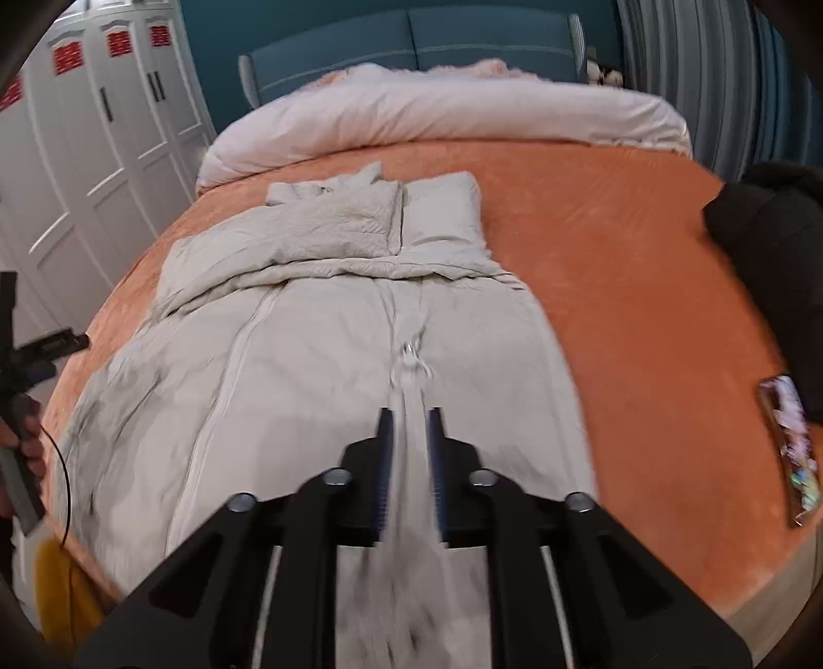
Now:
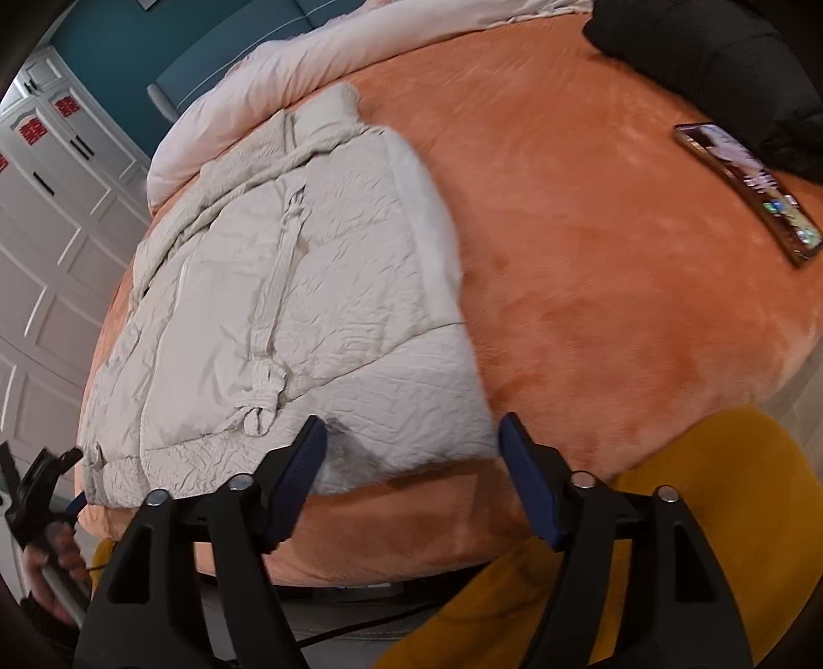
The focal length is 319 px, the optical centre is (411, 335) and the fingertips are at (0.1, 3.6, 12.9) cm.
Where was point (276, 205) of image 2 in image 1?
[385, 337]
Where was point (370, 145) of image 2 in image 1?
[509, 305]
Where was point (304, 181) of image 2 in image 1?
[422, 318]
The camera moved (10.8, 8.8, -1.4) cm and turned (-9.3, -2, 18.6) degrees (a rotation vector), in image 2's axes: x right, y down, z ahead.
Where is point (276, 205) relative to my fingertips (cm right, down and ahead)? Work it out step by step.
Same point in image 1: (385, 337)
Lens distortion: too large to triangulate
Depth ≈ 24.0 cm
Right of the camera ≈ -11.5 cm
Down from the camera ≈ -11.2 cm
From the fingertips = (right, down, depth) - fingertips = (-11.5, -11.2, 24.0) - (0.1, 3.6, 12.9) = (-11.6, -14.8, 11.1) cm
Between the fingers? no
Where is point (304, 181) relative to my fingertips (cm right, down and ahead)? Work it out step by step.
Same point in image 1: (422, 318)
Lens distortion: too large to triangulate
Depth ≈ 25.3 cm
Right of the camera ≈ -9.7 cm
Down from the camera ≈ -13.9 cm
From the fingertips = (right, down, depth) - fingertips = (-9.7, -13.9, 25.3) - (0.1, 3.6, 12.9) = (-9.8, -17.5, 12.4) cm
Between the fingers? no
